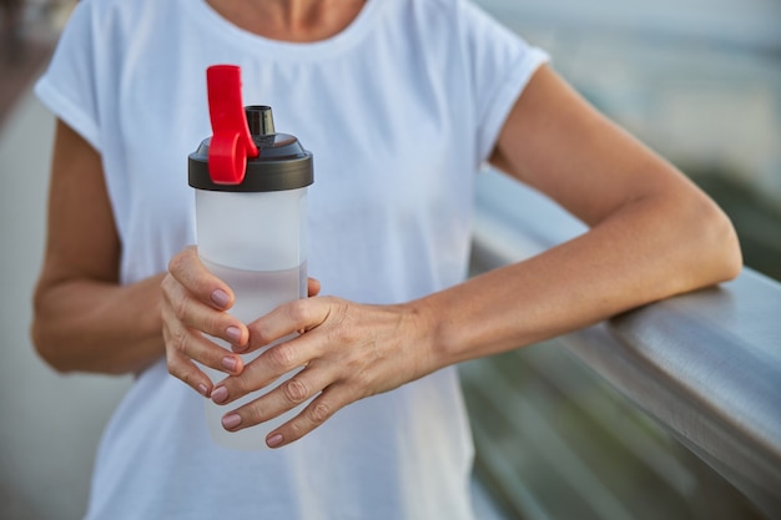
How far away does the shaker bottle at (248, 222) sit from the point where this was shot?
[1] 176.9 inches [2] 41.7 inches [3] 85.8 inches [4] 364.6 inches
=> 2
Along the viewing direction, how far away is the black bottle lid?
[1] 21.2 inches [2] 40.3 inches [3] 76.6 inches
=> 2
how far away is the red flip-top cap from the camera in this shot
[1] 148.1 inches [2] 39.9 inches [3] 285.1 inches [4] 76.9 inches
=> 2
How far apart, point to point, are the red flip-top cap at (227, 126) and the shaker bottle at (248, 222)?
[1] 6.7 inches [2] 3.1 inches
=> 2
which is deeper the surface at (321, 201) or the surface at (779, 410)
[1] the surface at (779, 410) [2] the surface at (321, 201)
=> 2
